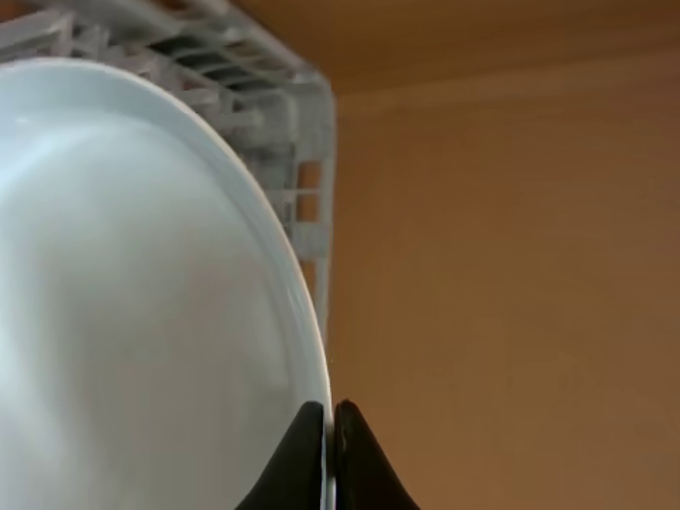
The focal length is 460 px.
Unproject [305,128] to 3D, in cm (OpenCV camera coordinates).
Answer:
(-3.3, -12.0, 43.5)

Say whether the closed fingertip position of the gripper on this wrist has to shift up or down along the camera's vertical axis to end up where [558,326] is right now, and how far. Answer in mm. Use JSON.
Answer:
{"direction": "down", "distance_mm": 32}

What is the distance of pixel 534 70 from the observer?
441 mm

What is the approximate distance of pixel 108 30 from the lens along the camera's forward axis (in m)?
0.27

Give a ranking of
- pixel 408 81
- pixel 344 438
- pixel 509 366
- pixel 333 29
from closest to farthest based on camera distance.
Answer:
pixel 344 438
pixel 333 29
pixel 509 366
pixel 408 81

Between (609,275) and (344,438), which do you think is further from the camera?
(609,275)

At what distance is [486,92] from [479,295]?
20.5cm

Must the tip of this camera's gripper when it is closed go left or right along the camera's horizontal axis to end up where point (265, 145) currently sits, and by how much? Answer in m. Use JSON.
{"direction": "left", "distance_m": 0.067}

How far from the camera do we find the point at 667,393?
1.293 ft

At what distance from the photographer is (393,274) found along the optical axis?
50.2 cm

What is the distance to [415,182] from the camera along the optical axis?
49.8cm

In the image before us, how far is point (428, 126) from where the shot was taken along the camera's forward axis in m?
0.49

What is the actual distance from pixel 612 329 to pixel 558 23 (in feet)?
0.88

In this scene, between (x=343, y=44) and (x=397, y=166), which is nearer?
(x=343, y=44)

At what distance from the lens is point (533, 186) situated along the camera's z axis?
44.8 centimetres

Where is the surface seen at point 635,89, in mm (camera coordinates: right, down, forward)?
(264, -148, 415)

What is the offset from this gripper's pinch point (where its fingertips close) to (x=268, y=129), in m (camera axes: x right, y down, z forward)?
(-0.064, -0.151, 0.329)

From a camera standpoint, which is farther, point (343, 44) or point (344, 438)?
point (343, 44)

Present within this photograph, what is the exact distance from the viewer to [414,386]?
48.4 cm

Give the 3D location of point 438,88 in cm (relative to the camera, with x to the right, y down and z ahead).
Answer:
(10.3, -17.5, 48.5)

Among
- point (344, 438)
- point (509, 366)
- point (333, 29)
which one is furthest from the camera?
point (509, 366)

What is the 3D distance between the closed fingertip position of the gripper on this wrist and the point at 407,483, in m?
0.44

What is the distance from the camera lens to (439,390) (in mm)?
474

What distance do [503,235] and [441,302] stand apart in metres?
0.09

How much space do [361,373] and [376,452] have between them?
0.45 m

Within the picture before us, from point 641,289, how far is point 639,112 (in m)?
0.16

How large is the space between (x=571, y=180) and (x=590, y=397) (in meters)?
0.20
